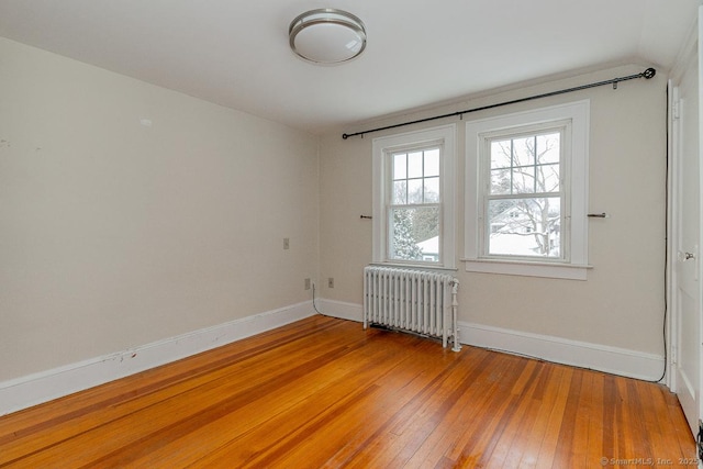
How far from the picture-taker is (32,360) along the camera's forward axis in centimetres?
230

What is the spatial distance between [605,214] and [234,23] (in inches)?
119

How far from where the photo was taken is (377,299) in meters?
3.83

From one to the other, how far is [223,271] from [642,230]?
3.66 metres

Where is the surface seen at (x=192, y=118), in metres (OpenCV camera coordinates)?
(-1.50, -1.10, 3.19)

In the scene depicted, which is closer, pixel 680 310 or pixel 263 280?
pixel 680 310

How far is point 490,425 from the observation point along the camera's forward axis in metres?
2.02

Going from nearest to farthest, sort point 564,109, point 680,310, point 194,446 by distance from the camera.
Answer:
point 194,446 → point 680,310 → point 564,109

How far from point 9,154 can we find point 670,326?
15.4 feet

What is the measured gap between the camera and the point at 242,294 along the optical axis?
12.0ft

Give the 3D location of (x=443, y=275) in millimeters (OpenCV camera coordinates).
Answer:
(914, 405, 3371)

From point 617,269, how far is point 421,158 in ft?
6.79

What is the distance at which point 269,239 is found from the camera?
3.95 m

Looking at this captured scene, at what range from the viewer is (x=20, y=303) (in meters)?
2.26

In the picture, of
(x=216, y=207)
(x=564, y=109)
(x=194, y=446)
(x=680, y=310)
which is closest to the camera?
(x=194, y=446)

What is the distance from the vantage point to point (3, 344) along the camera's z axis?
86.2 inches

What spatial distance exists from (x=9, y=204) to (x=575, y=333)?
169 inches

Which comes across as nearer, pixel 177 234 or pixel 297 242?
pixel 177 234

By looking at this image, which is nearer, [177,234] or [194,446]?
[194,446]

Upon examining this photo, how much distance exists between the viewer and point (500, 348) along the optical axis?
3188 millimetres

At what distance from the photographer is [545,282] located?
298 cm

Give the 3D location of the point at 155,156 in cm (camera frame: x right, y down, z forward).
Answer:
(-170, -68, 294)

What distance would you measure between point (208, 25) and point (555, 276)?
10.6 feet
